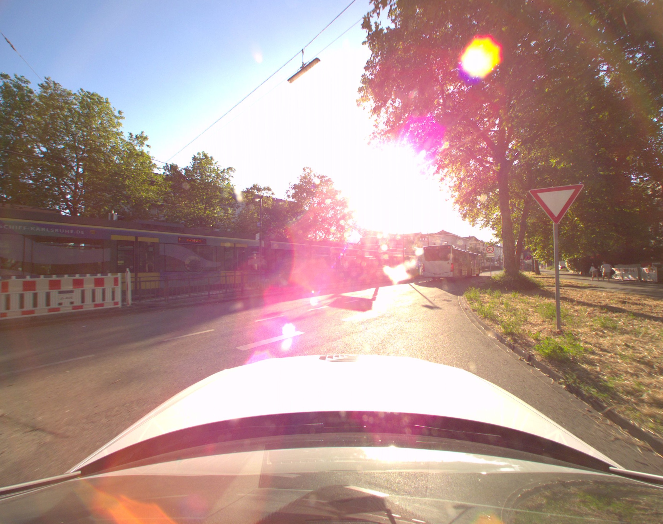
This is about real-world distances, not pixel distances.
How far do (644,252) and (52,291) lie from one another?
39431mm

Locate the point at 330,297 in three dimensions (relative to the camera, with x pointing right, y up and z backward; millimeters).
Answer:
(-252, -1626, -10902)

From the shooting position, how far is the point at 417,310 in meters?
7.94

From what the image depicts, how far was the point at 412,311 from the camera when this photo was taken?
7831mm

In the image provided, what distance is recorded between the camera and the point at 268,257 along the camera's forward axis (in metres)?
14.9

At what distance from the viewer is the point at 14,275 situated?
7.63 meters

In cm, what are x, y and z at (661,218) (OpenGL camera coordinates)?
(2641, 336, -2014)

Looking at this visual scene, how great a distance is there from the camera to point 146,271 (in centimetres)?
1018

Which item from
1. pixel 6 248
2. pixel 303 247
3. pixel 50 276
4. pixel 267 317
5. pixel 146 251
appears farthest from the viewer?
pixel 303 247

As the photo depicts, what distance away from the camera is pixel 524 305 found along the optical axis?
26.2 feet

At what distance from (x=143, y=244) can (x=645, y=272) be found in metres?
33.0

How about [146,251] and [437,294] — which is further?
[437,294]

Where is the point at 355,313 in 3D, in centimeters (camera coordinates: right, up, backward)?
(59, -157, -746)

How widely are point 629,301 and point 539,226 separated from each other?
16.7 m

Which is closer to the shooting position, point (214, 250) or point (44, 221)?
point (44, 221)

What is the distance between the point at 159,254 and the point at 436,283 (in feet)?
56.9

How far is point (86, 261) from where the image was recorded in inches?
349

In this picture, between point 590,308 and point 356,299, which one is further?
point 356,299

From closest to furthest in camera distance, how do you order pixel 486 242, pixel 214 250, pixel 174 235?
pixel 174 235 → pixel 214 250 → pixel 486 242

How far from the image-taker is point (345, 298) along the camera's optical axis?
10.6 meters

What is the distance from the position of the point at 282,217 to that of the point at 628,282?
34.4 metres

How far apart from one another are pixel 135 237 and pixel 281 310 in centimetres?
706

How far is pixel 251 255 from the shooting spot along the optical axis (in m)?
14.0
